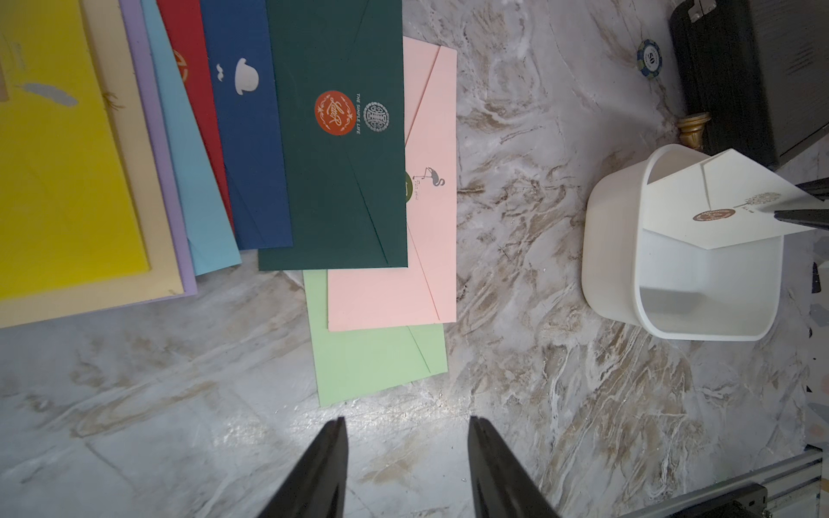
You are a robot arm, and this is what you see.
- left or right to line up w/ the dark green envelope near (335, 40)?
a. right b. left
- b.
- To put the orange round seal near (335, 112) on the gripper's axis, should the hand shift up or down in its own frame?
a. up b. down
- a.
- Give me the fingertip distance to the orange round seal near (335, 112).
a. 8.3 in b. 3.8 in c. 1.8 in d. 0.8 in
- a.
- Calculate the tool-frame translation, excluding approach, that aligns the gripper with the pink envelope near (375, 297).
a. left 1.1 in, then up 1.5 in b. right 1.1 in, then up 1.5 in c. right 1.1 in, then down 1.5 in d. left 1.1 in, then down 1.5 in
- d.
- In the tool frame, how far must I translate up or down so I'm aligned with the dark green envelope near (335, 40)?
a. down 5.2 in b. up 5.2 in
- b.
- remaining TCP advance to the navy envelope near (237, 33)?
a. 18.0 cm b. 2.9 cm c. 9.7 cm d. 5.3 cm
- a.
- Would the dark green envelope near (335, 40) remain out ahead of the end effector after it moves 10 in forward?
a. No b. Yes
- a.
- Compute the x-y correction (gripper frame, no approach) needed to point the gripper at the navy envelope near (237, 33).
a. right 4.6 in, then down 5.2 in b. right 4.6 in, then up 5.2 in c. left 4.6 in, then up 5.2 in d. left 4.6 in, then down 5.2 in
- c.
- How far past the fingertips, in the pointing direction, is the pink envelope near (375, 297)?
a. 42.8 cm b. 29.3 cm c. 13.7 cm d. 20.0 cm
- c.
